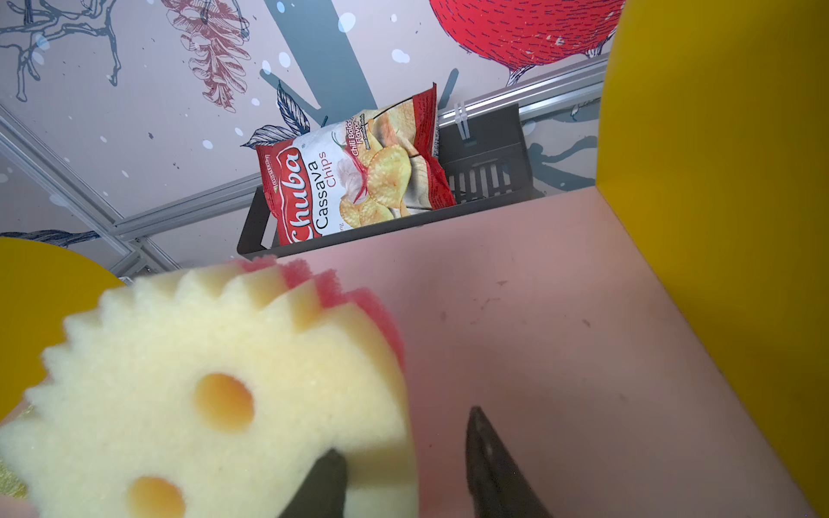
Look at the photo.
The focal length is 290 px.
1. What translation of the gripper, in its own frame, lands the fingertips on the smiley sponge?
A) left by 47 millimetres, down by 29 millimetres, back by 6 millimetres B) right by 47 millimetres, up by 29 millimetres, back by 6 millimetres C) left by 47 millimetres, up by 29 millimetres, back by 6 millimetres D) right by 47 millimetres, down by 29 millimetres, back by 6 millimetres
C
